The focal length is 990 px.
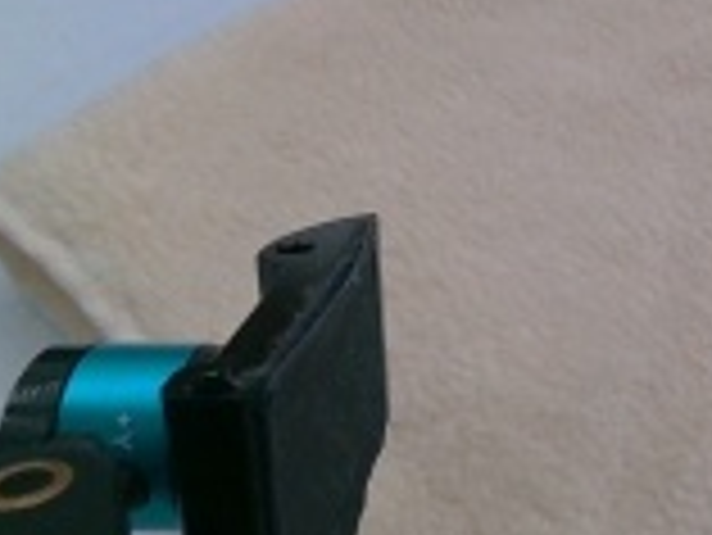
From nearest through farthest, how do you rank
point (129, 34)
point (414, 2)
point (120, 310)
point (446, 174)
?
1. point (120, 310)
2. point (446, 174)
3. point (414, 2)
4. point (129, 34)

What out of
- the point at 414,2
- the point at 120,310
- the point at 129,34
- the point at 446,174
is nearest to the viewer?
the point at 120,310

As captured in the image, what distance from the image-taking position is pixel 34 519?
6.8cm

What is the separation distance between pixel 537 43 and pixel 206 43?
75 millimetres

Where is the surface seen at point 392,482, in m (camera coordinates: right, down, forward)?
(0.007, 0.039, 0.180)

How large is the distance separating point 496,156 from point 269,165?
0.157ft

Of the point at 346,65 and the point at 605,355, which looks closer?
the point at 605,355

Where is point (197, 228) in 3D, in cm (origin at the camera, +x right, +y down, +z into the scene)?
(-2.9, -0.8, 20.0)

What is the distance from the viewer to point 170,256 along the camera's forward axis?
0.196 metres

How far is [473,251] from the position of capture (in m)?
0.203

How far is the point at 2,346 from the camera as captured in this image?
21.0 cm

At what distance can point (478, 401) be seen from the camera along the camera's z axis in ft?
0.616

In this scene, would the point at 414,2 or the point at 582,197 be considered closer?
the point at 582,197

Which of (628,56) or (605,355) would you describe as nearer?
(605,355)

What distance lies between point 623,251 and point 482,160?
3.7 cm

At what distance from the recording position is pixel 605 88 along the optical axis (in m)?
0.223

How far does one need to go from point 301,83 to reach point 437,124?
1.21 inches

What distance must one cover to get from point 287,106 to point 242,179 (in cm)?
2.1

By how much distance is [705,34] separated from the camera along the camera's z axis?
9.04 inches

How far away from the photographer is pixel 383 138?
0.708 ft

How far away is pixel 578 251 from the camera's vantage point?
0.202m

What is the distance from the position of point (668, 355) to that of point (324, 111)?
9.0 centimetres

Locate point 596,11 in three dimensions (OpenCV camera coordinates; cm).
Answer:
(5.9, -6.3, 23.5)
